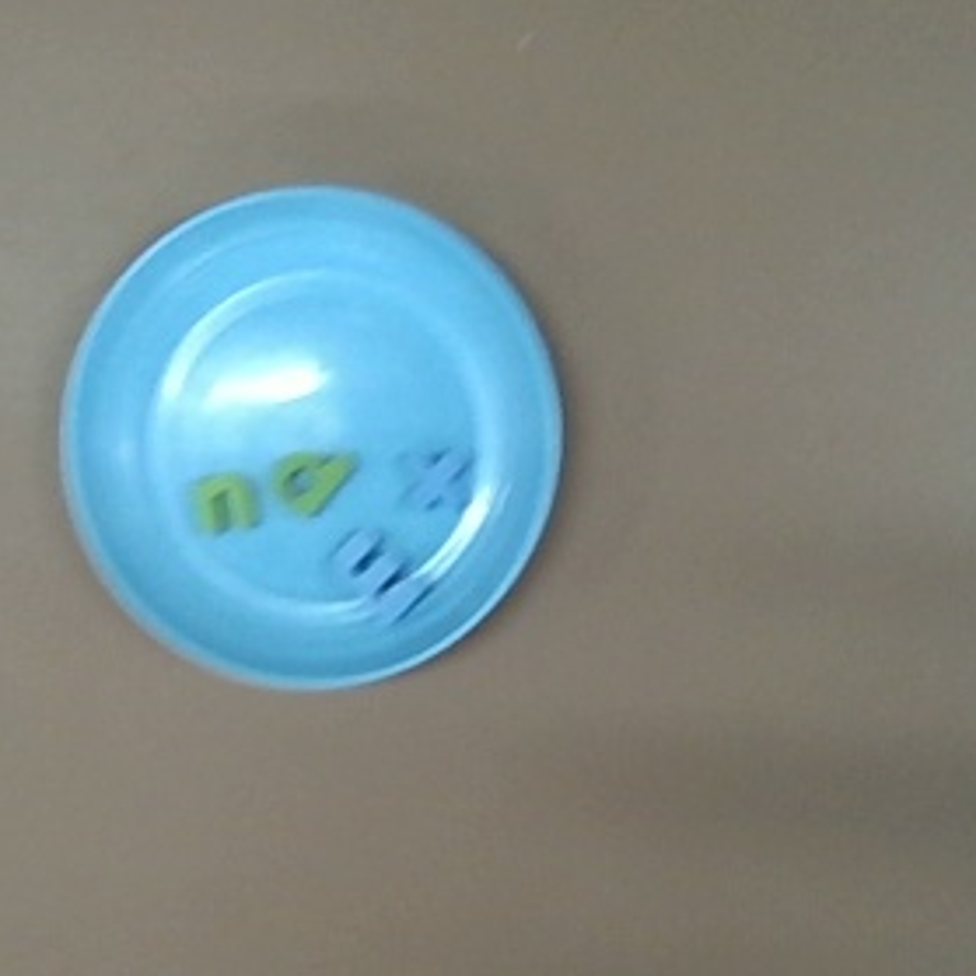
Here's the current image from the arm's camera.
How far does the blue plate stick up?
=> Approx. 0.02 metres
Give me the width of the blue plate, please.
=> Approx. 0.20 metres
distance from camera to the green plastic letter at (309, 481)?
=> Approx. 0.57 metres
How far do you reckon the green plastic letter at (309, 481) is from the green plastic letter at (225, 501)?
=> Approx. 0.04 metres
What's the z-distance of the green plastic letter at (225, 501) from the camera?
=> Approx. 0.57 metres
